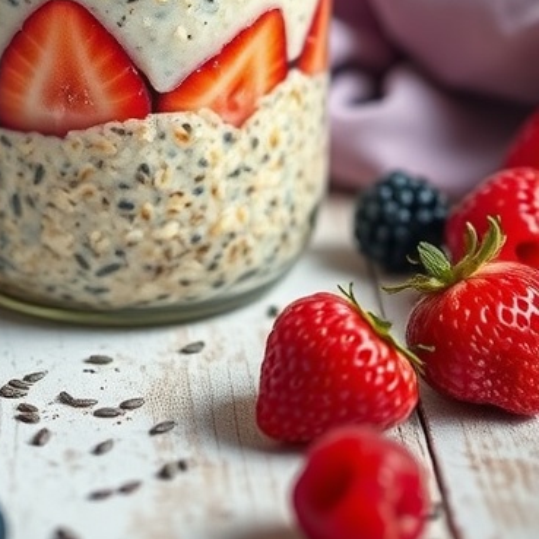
Q: Checking: how far is the blackberry at (399, 218) from point (528, 336)?
A: 6.3 cm
Q: Looking at this photo, what's the depth of the whole strawberry at (332, 371)?
A: 50.6 cm
Q: What's the z-distance of the blackberry at (399, 218) from the camera?
A: 57.5 cm
Q: How far does the camera sit from the strawberry half at (66, 73)?
A: 53.3 cm
Q: Calculate the distance from the raspberry at (361, 498) to the strawberry half at (66, 73).
A: 10.0 cm
Q: distance camera the raspberry at (361, 498)
A: 47.3 cm
Q: Find the distance between the whole strawberry at (332, 371) and point (390, 262).
A: 7.5 cm
